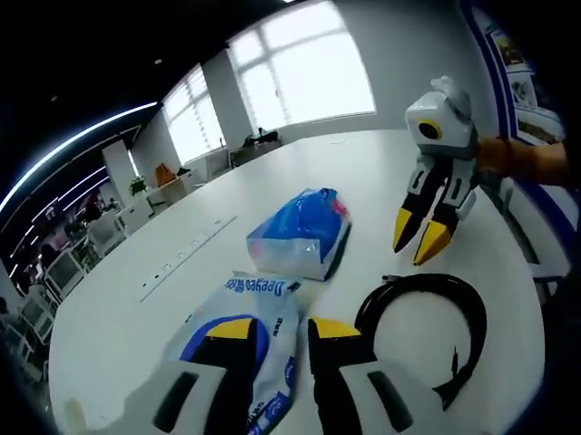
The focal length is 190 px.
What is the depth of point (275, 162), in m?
0.914
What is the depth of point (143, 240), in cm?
53.4
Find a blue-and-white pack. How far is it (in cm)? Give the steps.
Location: (295, 244)
Endpoints: (280, 209), (329, 269)
Size in the image = sqrt((329 - 280)^2 + (269 - 209)^2) = 77 px
Real size ≈ 8.9 cm
Depth = focal length * real size / size in the image = 190 * 8.9 / 77 = 22.0 cm
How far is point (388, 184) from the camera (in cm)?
38.1
